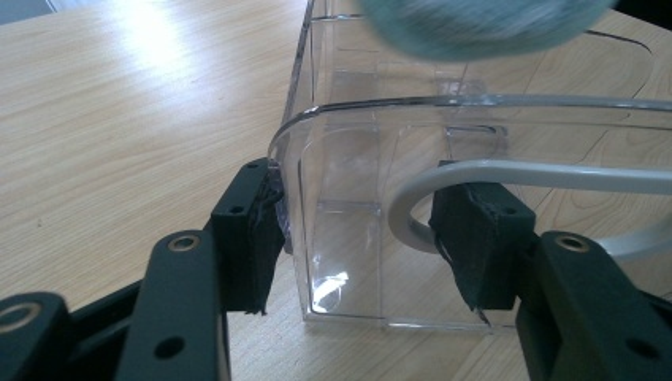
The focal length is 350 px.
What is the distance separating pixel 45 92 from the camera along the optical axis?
0.967 ft

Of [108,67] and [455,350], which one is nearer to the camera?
[455,350]

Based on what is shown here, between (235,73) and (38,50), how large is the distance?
0.200 meters

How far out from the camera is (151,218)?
0.725 feet

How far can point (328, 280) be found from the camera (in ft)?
0.647

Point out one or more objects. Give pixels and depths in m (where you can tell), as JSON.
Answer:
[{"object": "pale grey curved handle", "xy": [490, 180], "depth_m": 0.091}, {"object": "clear bin", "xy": [381, 197]}]

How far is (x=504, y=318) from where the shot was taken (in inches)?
7.41

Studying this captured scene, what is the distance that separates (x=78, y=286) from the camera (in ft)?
0.631

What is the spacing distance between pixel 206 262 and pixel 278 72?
11.17 inches

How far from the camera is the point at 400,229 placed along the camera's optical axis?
111 millimetres

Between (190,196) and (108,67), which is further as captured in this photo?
(108,67)

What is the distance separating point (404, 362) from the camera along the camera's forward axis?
17.4cm

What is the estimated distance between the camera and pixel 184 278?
6.5 cm

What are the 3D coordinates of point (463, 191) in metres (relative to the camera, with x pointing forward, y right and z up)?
(0.091, 0.034, 0.000)

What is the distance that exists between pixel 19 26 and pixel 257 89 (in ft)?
0.917

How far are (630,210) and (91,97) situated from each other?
426 mm

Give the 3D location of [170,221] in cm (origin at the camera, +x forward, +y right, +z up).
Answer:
(22.0, -10.6, -2.0)

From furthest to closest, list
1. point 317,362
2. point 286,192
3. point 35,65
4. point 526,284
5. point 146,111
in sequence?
point 35,65 > point 146,111 > point 317,362 > point 286,192 > point 526,284
